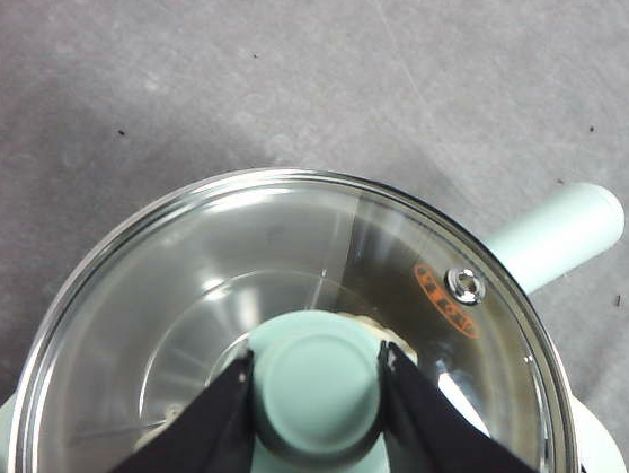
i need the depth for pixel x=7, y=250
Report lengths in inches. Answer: 11.7 inches.
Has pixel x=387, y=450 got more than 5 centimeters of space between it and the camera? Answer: Yes.
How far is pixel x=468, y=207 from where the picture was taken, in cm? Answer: 34.2 centimeters.
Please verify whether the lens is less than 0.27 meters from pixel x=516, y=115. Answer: No.
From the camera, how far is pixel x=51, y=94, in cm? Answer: 32.9 centimeters.
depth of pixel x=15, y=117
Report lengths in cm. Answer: 32.1 centimeters.
